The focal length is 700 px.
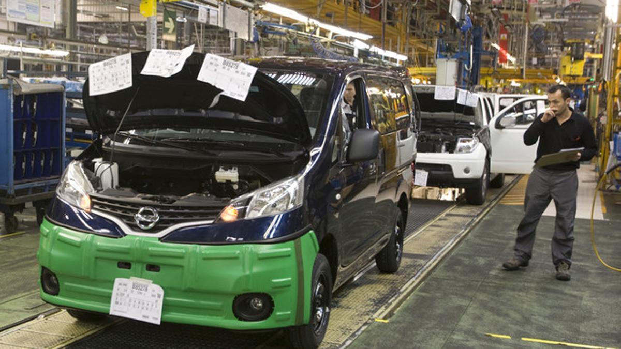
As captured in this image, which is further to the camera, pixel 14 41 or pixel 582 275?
pixel 14 41

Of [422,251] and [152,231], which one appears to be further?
[422,251]

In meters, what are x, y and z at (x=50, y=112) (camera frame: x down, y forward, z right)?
(-0.71, 8.14, -3.01)

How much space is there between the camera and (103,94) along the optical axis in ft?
14.5

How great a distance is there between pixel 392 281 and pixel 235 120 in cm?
243

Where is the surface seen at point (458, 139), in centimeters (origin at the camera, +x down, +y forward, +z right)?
(-53, 1084, 228)

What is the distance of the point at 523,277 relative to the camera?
6.58 m

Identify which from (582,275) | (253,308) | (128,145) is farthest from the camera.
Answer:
(582,275)

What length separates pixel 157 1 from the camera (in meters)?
8.51

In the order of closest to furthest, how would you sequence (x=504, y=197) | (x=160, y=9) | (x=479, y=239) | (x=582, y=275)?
1. (x=582, y=275)
2. (x=479, y=239)
3. (x=504, y=197)
4. (x=160, y=9)

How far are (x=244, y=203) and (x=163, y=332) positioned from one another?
3.93 feet

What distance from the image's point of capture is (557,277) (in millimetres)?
6504

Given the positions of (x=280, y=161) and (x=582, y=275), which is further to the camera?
(x=582, y=275)

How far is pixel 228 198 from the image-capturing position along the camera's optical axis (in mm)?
4133

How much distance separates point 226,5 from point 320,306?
621cm

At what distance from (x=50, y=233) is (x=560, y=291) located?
14.0 ft

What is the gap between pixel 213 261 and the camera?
3.67m

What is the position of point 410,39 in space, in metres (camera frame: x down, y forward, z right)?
(-4.39, 22.77, 3.23)

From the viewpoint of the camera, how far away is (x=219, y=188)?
451cm

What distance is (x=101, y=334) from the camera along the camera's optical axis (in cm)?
445

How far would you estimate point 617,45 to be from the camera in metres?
13.0

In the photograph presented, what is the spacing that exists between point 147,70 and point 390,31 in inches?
681

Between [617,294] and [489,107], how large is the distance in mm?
7185
